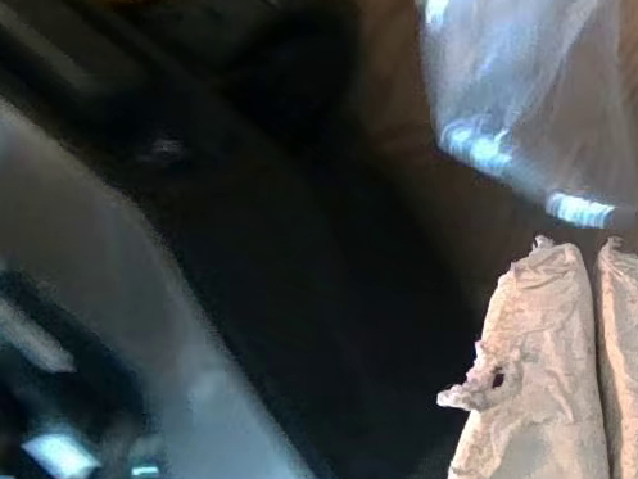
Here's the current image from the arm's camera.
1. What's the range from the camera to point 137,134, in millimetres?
Roughly 390 millimeters.
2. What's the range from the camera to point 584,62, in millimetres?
Roughly 449 millimeters.
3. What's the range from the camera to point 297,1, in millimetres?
Roughly 502 millimeters.
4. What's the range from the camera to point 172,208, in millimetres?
Roughly 360 millimeters.
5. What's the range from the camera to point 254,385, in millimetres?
Roughly 366 millimeters.
